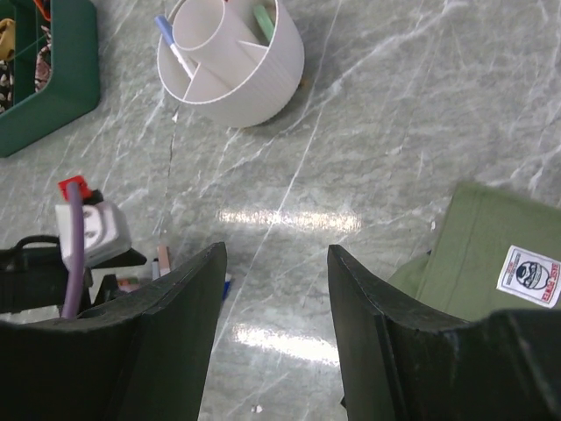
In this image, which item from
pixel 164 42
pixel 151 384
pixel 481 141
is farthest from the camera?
pixel 164 42

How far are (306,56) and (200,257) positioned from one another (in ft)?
1.159

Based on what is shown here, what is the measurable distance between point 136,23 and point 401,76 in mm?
445

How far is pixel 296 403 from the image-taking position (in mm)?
351

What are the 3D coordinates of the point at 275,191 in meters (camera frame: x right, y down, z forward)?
(-0.013, -0.020, 0.400)

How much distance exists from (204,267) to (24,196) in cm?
66.4

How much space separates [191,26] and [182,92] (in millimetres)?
67

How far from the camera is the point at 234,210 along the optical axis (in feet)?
1.377

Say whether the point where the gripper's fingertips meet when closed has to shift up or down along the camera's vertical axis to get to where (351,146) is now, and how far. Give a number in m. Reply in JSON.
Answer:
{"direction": "up", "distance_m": 0.085}

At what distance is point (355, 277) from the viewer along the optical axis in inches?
4.04

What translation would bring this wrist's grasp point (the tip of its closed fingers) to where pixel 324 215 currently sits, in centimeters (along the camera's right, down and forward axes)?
(4.6, -1.1, 22.2)

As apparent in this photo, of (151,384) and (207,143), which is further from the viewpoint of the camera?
(207,143)

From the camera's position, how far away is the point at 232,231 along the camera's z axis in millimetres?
416

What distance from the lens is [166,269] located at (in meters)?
0.444

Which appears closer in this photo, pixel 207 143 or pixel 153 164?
pixel 207 143

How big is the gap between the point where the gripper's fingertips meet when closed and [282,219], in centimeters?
24.2

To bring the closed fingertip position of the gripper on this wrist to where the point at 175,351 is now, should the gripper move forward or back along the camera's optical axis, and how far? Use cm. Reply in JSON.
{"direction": "back", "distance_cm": 6.2}

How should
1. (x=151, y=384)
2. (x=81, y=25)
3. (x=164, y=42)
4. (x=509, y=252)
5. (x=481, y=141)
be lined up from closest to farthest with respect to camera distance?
(x=151, y=384), (x=509, y=252), (x=481, y=141), (x=164, y=42), (x=81, y=25)

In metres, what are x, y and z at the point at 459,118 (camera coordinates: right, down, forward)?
(0.167, -0.087, 0.330)

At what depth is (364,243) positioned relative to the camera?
1.145 ft

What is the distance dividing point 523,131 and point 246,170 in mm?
287

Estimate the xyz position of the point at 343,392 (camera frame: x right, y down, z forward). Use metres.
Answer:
(0.055, 0.179, 0.334)

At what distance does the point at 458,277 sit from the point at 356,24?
295 mm

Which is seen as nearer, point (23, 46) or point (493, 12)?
point (493, 12)

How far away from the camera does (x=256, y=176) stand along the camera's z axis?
41.4 centimetres

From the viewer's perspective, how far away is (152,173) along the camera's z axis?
487 millimetres

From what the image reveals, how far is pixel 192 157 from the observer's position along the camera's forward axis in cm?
46.1
